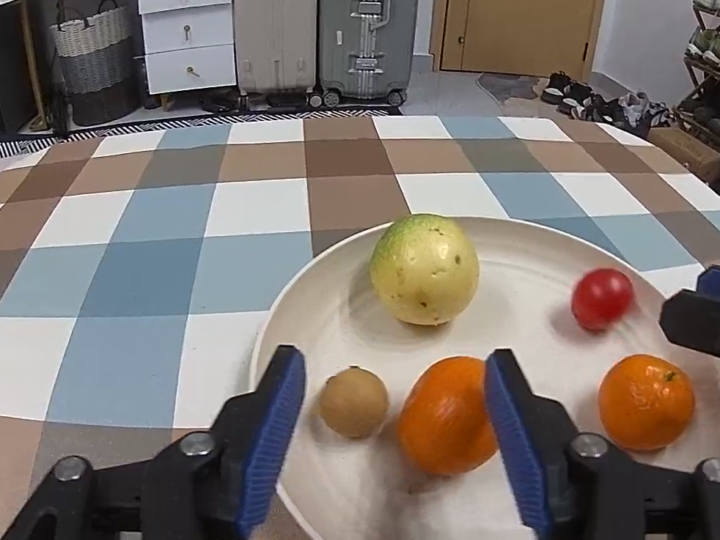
For the shortest reach from an image edge to the red tomato at pixel (601, 297), should the arm enter from the right or left edge?
right

Is it accurate to tell a viewer of this photo that the red tomato at pixel (601, 297) sits on the right side of the yellow-green guava?
yes

With the yellow-green guava in the right hand and the small brown fruit at pixel (355, 401) in the left, each pinched across its width, which hand has the larger gap between its fingers, right arm or left arm?
right arm

If pixels are streamed from the bottom row upward, does the yellow-green guava arrive before the small brown fruit at pixel (355, 401)?
no

